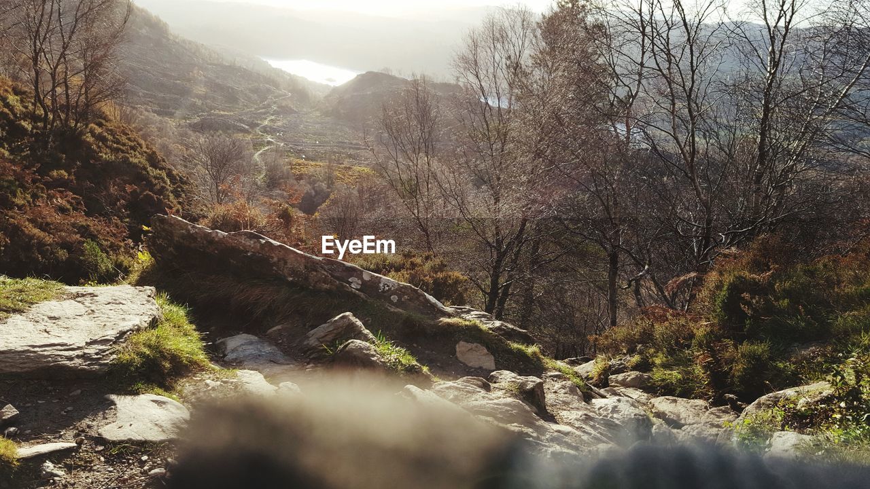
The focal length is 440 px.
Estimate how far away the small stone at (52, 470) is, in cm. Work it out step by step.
Edge pixels: (40, 471), (64, 471)
True span ~ 12.3 cm
Span in the image = 64 - 40 = 24 px
Distance from the camera = focal length * true span / span in the image = 440 * 12.3 / 24 = 225.5 cm
